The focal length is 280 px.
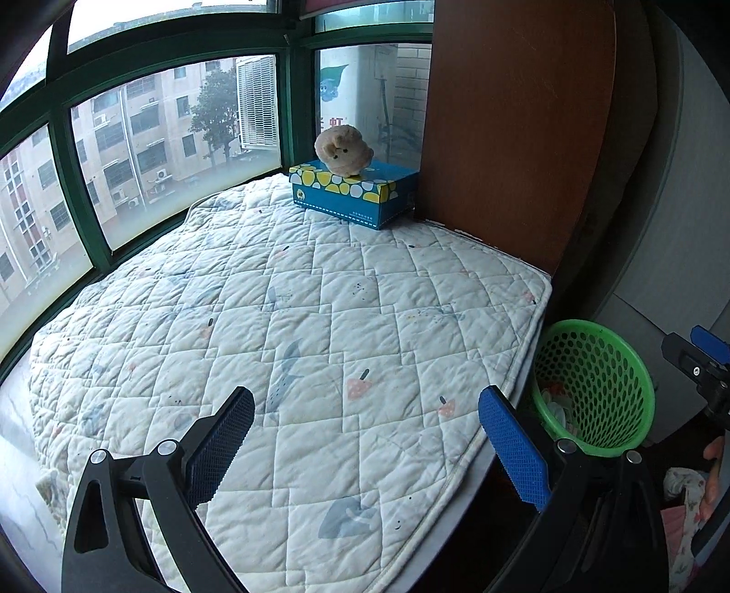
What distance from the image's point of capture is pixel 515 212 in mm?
407

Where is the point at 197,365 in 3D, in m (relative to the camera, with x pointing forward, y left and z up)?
(0.287, 0.197, -0.065)

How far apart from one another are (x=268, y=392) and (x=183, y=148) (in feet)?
2.066

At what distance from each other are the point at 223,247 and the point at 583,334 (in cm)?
70.1

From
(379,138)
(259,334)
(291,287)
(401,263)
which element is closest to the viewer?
(259,334)

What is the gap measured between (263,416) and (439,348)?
0.204m

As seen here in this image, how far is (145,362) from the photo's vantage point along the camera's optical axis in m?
0.281

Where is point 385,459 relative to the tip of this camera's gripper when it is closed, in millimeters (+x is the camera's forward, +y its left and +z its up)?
(92, -19, -97)

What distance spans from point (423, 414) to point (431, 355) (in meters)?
0.074

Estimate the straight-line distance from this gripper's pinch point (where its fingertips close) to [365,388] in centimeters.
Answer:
15.2

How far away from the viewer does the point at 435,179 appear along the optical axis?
18.32 inches

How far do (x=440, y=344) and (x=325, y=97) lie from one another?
100.3 cm

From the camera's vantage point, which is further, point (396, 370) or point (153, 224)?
point (153, 224)

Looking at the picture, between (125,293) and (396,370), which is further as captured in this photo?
(125,293)

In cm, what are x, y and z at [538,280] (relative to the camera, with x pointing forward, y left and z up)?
(39.9, -28.8, 4.9)

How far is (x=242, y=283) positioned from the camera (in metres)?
0.389

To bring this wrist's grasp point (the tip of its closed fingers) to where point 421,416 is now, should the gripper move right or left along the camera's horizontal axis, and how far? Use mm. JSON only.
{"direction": "right", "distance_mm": 55}

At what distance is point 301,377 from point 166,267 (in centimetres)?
36.5

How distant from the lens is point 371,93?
798mm

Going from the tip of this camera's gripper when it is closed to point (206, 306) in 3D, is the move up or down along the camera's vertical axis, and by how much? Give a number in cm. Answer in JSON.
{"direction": "up", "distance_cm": 4.0}

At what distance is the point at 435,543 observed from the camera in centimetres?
16.9

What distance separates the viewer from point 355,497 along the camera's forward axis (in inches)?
7.82

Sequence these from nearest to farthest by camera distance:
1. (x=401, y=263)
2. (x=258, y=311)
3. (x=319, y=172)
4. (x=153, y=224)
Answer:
1. (x=258, y=311)
2. (x=401, y=263)
3. (x=319, y=172)
4. (x=153, y=224)

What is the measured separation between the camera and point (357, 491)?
0.665ft

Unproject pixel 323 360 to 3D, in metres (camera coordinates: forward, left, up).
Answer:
(0.300, 0.044, -0.054)

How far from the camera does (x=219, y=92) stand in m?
0.475

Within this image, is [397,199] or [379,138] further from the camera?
[379,138]
